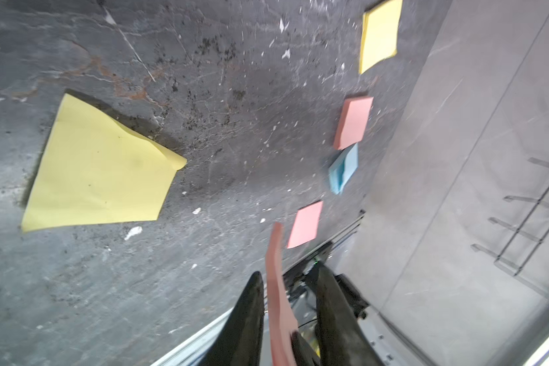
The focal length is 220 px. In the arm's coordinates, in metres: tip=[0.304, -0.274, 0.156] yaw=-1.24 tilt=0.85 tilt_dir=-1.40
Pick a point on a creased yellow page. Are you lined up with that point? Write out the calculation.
Creased yellow page: at (105, 175)
Spot straight below the gripper: (163, 165)
Gap right in the picture ≈ -0.033 m
Gap up in the picture ≈ 0.009 m, ignoring height (the point only appears below the landing spot because of the viewpoint)
Picture right, in the arm's axes = (cos(yaw), sin(yaw)) = (cos(-1.24), sin(-1.24)) = (0.325, -0.946)
Picture up, in the arm's axes = (-sin(yaw), cos(yaw)) = (0.946, 0.325)
Move = gap right × picture right + gap up × picture up = -0.033 × (0.325, -0.946) + 0.009 × (0.946, 0.325) = (-0.002, 0.034) m
Goal = tip + move = (0.304, -0.274) + (-0.002, 0.034) = (0.302, -0.240) m
Distance to move = √((-0.002)² + 0.034²) = 0.034 m
Lined up (within 0.02 m)? 0.034 ≥ 0.02, so no
